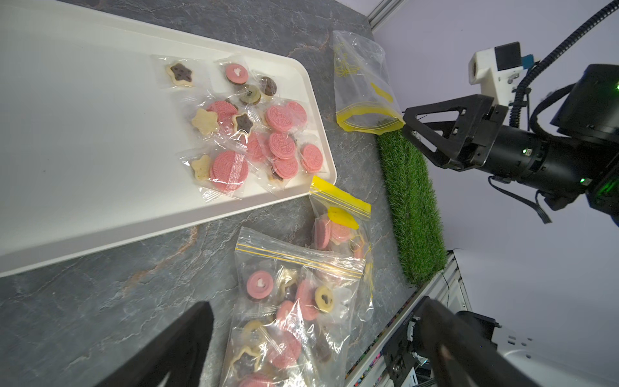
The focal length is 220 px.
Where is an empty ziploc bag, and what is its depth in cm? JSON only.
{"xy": [364, 77], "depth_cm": 45.3}
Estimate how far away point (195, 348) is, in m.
0.084
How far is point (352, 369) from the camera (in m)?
0.354
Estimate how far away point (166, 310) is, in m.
0.224
